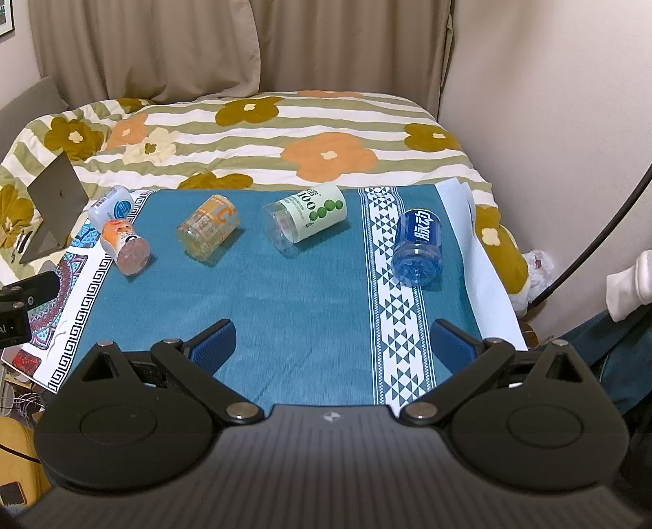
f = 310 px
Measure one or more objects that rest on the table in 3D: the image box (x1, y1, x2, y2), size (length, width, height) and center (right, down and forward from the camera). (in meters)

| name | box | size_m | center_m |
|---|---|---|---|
| blue plastic bottle | [391, 209, 442, 287] | [0.085, 0.060, 0.061] | [0.115, -0.018, 0.384] |
| clear bottle with orange label | [176, 195, 240, 262] | [0.083, 0.048, 0.058] | [-0.158, -0.042, 0.398] |
| clear bottle with green label | [263, 183, 347, 253] | [0.108, 0.056, 0.061] | [-0.026, -0.061, 0.414] |

